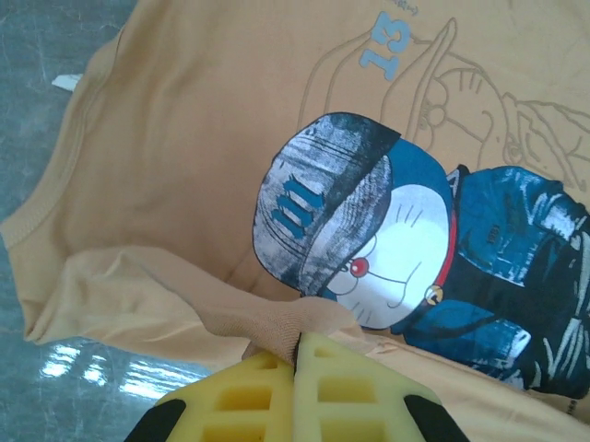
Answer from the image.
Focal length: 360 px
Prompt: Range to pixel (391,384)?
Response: Approximately 67 millimeters

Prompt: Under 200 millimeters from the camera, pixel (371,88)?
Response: No

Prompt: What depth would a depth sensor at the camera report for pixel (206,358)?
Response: Approximately 232 millimeters

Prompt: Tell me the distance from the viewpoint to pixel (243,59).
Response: Approximately 240 millimeters

